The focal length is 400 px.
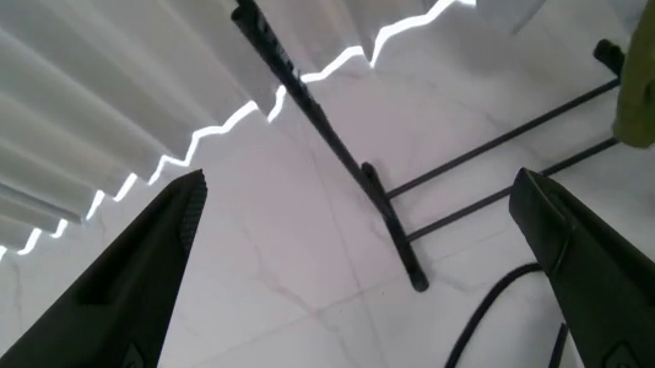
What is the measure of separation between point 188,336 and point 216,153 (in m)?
0.62

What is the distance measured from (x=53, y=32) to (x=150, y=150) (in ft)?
1.59

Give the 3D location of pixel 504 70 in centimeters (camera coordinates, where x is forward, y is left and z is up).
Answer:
(116.2, -51.7, 33.1)

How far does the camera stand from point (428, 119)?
1.19m

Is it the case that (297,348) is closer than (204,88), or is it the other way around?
(297,348)

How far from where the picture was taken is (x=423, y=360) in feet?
2.96

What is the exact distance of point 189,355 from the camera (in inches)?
44.45

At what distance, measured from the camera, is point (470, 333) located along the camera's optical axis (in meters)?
0.89

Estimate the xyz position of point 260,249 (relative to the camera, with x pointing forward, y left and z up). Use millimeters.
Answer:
(1207, 201, -199)

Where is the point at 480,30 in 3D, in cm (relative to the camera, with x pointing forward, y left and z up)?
(124.8, -47.8, 48.1)

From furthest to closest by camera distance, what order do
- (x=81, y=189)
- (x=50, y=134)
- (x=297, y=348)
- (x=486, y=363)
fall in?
(x=81, y=189) > (x=50, y=134) > (x=297, y=348) > (x=486, y=363)

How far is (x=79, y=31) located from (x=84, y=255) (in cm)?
81.6

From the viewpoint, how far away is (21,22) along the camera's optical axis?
0.96m

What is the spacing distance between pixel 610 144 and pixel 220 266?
110.8 cm

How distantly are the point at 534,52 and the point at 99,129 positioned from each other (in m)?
1.35

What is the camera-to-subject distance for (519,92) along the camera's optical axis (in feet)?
3.66

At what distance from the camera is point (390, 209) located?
1.09 metres

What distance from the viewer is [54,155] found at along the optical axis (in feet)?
4.22

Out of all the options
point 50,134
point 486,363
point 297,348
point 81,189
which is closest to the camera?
point 486,363

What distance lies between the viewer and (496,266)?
0.94 metres

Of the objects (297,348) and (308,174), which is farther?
(308,174)

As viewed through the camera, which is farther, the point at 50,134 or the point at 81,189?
the point at 81,189

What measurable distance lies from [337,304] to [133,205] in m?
0.89
